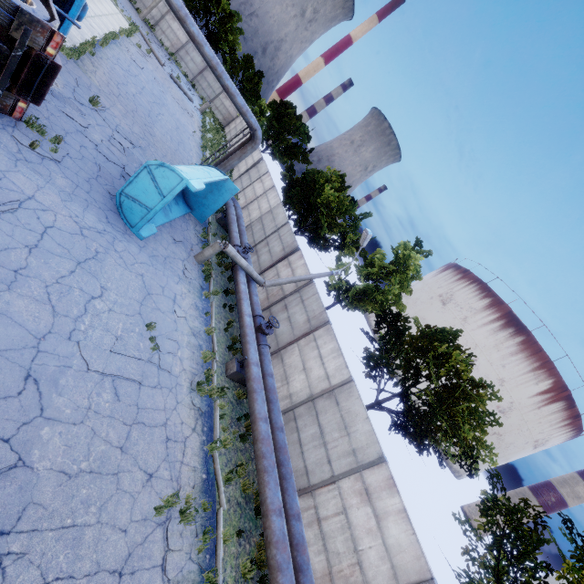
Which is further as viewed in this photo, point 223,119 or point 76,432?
point 223,119

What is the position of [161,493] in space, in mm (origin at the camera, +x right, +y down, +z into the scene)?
(-2876, 4420, 6414)

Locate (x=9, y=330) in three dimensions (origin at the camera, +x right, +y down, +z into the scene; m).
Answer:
(-5.32, 0.73, 5.50)

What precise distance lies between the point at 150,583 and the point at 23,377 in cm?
444

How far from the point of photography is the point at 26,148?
26.8 ft

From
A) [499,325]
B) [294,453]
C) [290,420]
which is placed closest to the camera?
[294,453]

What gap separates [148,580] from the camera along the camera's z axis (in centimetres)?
536

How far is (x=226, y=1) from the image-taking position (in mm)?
35969

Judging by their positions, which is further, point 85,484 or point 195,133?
point 195,133

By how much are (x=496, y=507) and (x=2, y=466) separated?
39.4ft

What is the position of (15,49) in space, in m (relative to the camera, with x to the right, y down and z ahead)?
(-6.31, -5.54, 6.68)

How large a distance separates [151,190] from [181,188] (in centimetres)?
102

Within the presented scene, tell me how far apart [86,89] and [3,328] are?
12436 millimetres

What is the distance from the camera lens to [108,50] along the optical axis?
690 inches

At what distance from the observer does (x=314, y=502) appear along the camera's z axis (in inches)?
385

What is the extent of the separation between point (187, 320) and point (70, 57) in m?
12.9

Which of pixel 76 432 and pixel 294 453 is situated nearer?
pixel 76 432

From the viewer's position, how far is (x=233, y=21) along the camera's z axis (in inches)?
1453

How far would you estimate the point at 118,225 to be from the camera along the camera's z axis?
9.87m

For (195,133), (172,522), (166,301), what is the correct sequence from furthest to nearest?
(195,133), (166,301), (172,522)

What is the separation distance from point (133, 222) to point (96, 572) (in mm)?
9230

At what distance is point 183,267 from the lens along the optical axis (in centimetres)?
1216

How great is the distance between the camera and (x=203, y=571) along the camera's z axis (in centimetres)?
634
